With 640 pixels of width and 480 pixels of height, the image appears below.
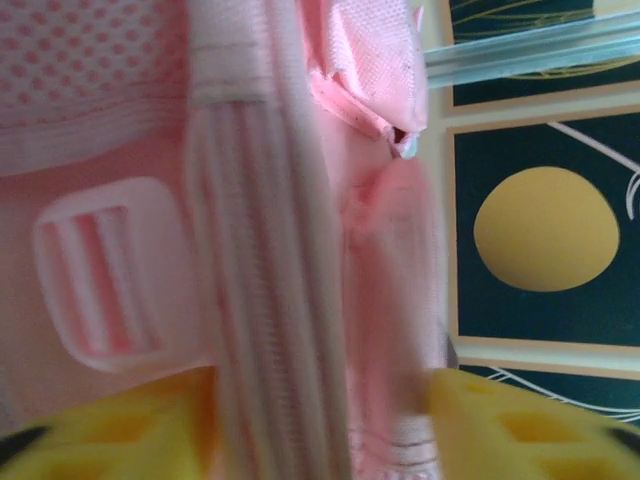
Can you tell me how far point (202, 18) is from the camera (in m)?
0.068

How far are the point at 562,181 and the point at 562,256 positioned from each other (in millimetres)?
105

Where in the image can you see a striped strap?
(265,280)

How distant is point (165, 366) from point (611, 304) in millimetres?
612

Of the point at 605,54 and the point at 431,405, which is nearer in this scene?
the point at 431,405

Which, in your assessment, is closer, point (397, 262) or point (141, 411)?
point (141, 411)

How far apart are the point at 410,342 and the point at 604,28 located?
24.70 inches

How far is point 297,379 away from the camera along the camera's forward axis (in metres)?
0.072

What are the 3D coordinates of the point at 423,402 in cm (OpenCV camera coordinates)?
(2.4, 3.7, 9.1)

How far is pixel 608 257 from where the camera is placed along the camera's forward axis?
1.730ft

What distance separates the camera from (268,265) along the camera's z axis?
0.234 feet

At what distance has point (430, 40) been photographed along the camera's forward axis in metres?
0.562

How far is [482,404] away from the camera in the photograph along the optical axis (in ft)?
0.237

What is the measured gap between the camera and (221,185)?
70mm

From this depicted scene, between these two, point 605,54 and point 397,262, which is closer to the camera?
point 397,262

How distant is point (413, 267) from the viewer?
9.6 centimetres

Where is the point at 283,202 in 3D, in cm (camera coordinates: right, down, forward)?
(-0.6, -0.7, 7.1)

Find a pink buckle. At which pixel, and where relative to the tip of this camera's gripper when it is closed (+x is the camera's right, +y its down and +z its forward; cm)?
[100, 270], offset (-4.9, -2.8, -0.9)

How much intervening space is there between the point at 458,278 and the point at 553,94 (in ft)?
0.969
